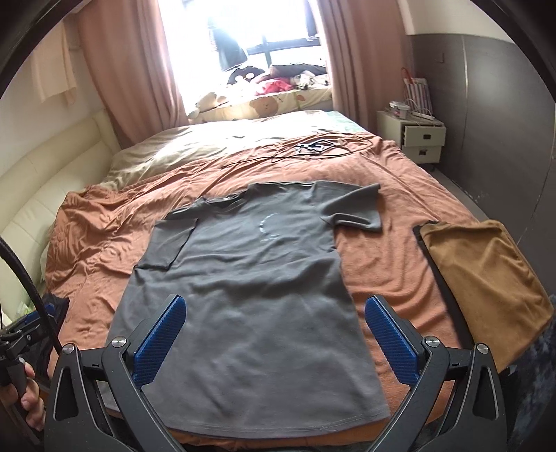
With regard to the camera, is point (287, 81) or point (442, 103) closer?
point (442, 103)

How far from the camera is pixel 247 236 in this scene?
587mm

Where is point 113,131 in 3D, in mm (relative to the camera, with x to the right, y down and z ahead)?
(-1461, -935, 1354)

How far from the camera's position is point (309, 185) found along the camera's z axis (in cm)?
68.4

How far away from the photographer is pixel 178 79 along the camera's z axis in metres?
1.22

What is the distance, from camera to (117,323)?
42.5cm

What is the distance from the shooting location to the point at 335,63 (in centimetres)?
116.3

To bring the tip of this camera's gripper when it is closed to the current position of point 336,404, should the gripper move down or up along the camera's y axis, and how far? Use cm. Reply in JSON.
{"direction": "down", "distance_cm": 22.1}

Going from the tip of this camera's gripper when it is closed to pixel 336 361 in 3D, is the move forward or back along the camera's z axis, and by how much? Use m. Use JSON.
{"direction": "forward", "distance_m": 0.177}

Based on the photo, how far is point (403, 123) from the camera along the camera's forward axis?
1.15 m

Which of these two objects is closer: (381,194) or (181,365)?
(181,365)

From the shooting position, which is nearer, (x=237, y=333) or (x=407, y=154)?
(x=237, y=333)

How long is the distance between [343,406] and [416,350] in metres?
0.28

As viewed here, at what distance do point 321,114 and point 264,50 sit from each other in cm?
139.7

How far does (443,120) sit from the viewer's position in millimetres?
1087

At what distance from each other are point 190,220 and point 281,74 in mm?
1562

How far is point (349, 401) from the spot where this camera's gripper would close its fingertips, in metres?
0.27

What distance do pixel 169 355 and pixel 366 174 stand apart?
74.1 cm

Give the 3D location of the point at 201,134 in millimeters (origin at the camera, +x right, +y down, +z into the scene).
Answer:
(-500, -668, 1252)

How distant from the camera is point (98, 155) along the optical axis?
123.3 centimetres

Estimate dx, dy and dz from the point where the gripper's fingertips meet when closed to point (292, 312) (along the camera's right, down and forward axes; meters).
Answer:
(0.026, 0.106, 0.266)

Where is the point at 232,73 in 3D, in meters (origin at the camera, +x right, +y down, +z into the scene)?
(-0.470, -1.698, 1.761)

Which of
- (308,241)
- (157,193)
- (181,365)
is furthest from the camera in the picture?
(157,193)

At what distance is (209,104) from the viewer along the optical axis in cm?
146.5

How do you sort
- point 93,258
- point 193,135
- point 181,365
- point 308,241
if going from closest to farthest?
point 181,365 → point 308,241 → point 93,258 → point 193,135

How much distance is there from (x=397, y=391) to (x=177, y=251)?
0.65 metres

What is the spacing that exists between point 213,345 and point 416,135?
63.86 inches
